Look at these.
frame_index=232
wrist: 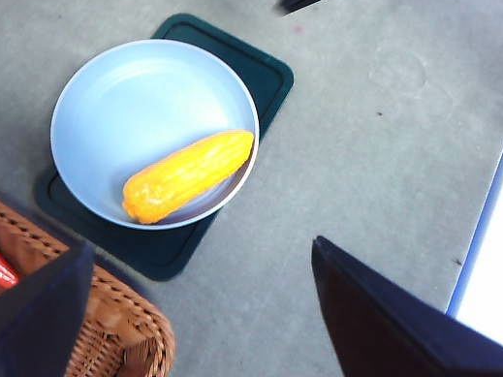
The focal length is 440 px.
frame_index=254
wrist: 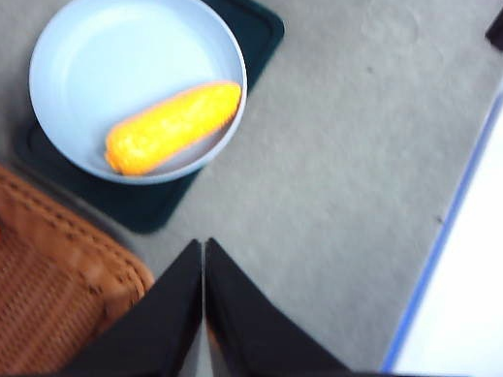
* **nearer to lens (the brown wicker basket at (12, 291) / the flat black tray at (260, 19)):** the brown wicker basket
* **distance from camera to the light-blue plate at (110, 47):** 0.459 meters
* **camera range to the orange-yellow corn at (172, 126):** 0.395 meters
